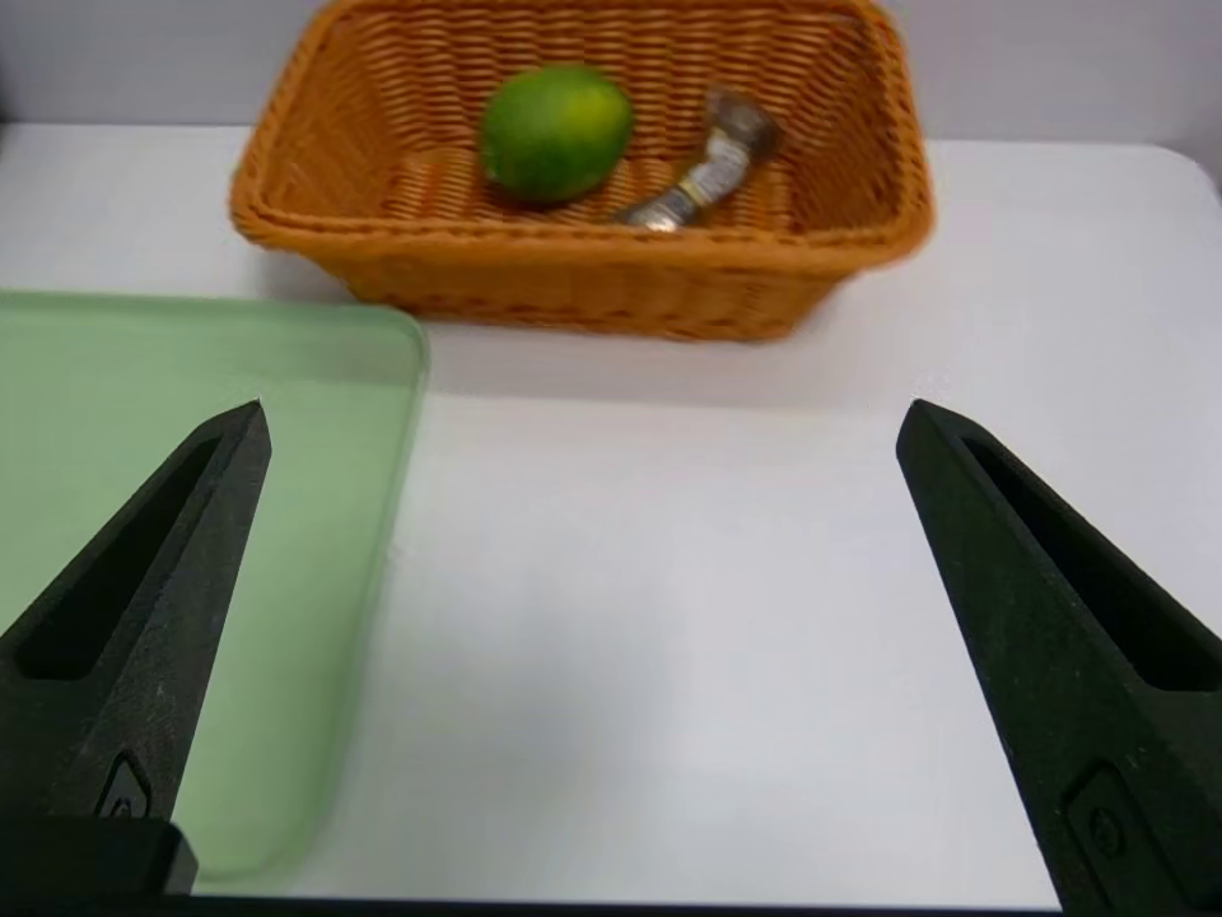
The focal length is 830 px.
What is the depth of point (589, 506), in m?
0.361
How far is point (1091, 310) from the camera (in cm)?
40.5
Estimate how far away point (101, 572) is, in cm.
8.5
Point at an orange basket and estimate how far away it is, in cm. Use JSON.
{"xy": [364, 195], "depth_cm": 44.9}
